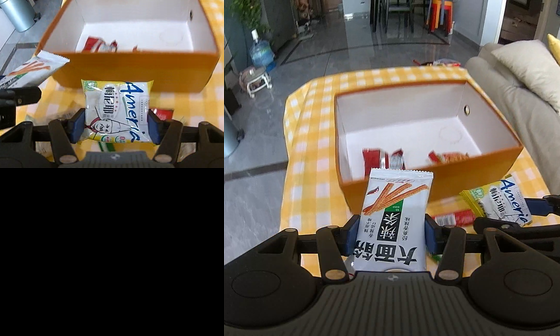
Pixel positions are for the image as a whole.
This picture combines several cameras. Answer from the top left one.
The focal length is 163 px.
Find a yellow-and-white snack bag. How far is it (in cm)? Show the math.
Position in the image: (118, 112)
Edge pixels: (85, 111), (147, 111)
Size in pixels = 147 - 85 = 62 px
True size ~ 5.2 cm
Depth = focal length * true size / size in pixels = 163 * 5.2 / 62 = 13.7 cm
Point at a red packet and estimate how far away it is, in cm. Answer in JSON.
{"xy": [164, 114], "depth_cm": 25.5}
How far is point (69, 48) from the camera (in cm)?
36.5
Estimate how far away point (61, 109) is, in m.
0.307
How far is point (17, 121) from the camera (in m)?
0.308
